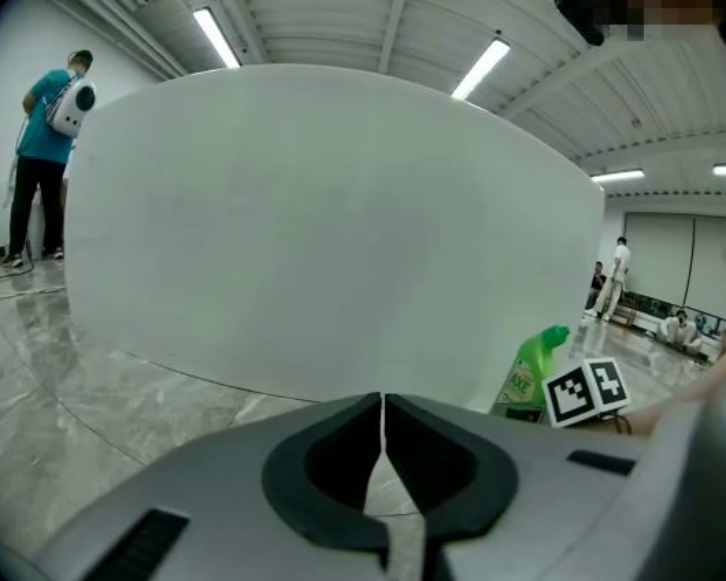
(1) Depth estimate for the spot at (456,318), please.
Solution: roughly 33.3 centimeters
(2) How far do you reckon the spot at (445,392) is from the bottle @ (533,374)?
Solution: roughly 18.3 centimeters
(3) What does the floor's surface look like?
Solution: The floor is shiny grey with a marble-like pattern of pale veins.
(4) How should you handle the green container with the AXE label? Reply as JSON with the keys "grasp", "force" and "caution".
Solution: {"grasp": "around the middle of the body", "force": "gentle but firm", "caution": "keep it upright and avoid squeezing, in case liquid leaks out"}
(5) Along the viewing direction, how far away is the bottle @ (533,374)?
Solution: roughly 23.5 centimeters
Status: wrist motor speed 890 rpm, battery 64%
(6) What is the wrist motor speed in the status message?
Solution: The wrist motor speed is 890 rpm.
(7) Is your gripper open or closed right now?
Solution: Closed or nearly closed
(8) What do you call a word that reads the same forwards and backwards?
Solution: A palindrome
(9) From where this photo was taken, how far away is the spot at (328,303)?
Solution: roughly 31.1 centimeters
